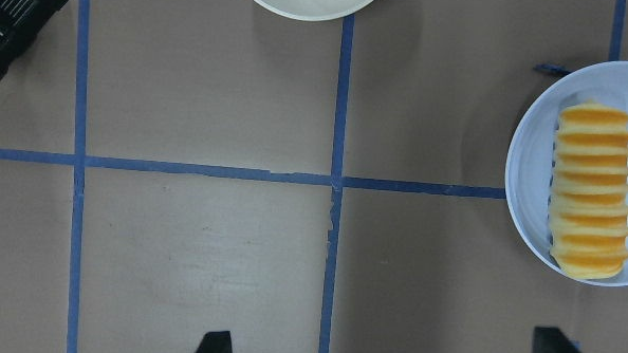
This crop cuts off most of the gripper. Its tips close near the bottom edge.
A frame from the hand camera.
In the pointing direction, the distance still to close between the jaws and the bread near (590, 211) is 0.252 metres.
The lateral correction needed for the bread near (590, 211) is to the right.
